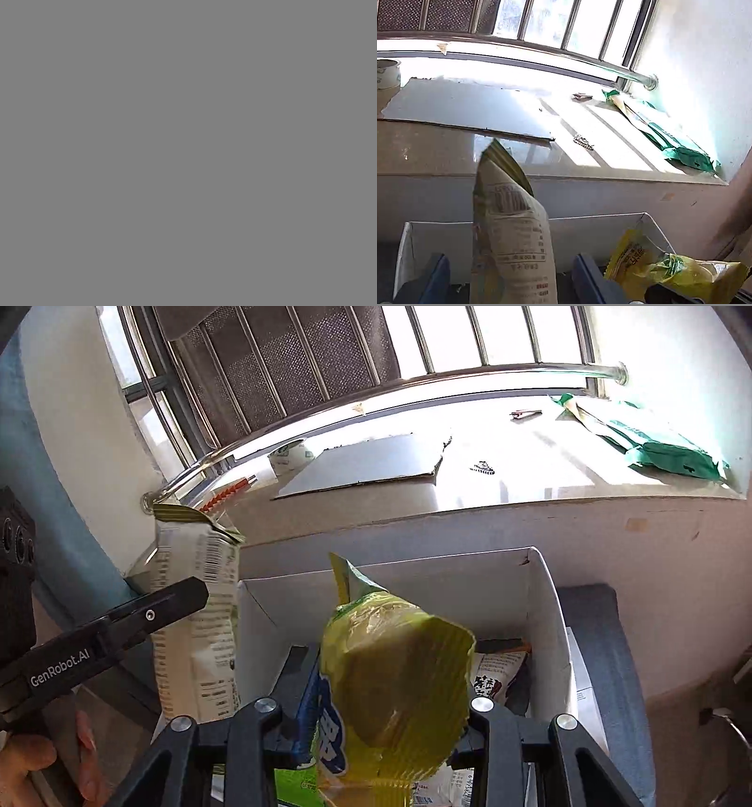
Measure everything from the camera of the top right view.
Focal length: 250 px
the tape roll at [379, 74] vs the green bag at [666, 133] closest: the tape roll
closest between the white box at [418, 236] and the cardboard sheet at [468, 108]: the white box
depth reading for point [698, 163]: 22.5 inches
depth of point [591, 191]: 13.9 inches
point [501, 292] distance from lens: 3.2 inches
depth excess of point [693, 147] over point [632, 180]: 7.3 inches
